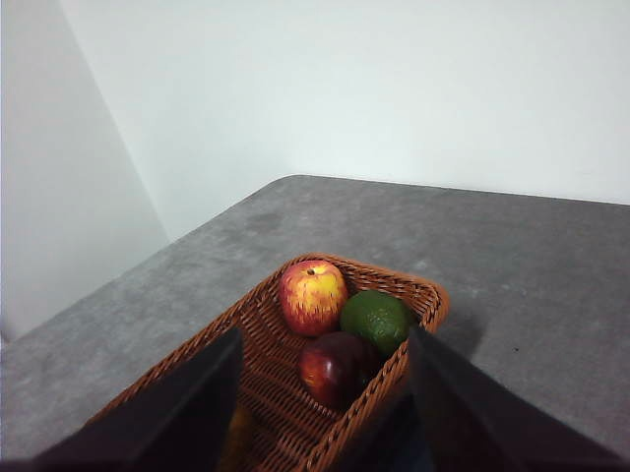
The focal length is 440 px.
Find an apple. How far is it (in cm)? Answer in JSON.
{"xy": [313, 296], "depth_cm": 42.0}
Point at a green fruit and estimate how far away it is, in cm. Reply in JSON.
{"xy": [376, 319], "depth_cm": 38.0}
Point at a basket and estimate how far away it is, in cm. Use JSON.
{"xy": [413, 296], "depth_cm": 40.7}
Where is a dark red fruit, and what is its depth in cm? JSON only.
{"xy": [335, 367], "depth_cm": 34.1}
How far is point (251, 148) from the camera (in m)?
0.959
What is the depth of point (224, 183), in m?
1.082
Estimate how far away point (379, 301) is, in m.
0.392
